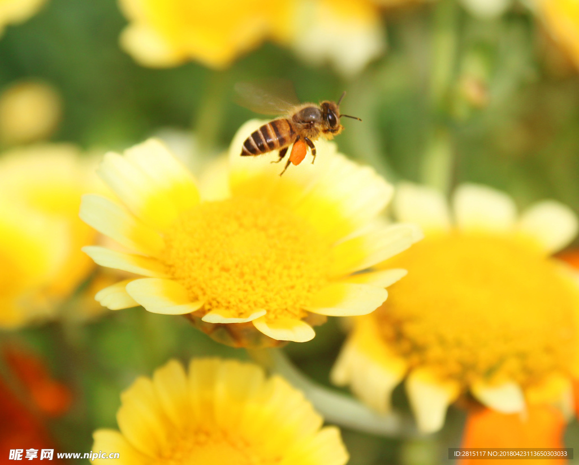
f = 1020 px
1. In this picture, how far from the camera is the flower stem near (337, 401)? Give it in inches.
about 4.9 inches
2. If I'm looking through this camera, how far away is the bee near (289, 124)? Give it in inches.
about 5.2 inches
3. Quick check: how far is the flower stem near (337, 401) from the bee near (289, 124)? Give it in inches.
about 1.4 inches
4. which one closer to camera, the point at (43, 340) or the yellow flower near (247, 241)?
the yellow flower near (247, 241)
